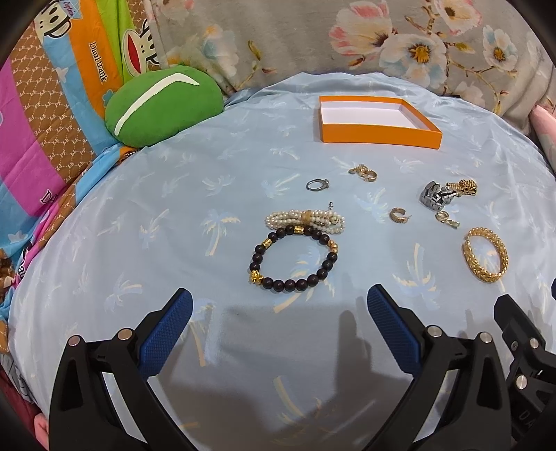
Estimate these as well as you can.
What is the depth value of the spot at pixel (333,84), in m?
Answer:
0.456 meters.
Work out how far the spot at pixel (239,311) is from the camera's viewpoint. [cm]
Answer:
13.7 centimeters.
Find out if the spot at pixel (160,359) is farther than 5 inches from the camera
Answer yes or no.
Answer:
No.
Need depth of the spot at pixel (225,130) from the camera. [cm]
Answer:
40.1 centimeters.
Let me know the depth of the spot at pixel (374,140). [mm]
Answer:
283 millimeters.
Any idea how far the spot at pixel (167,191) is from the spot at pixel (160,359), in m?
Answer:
0.250 meters.
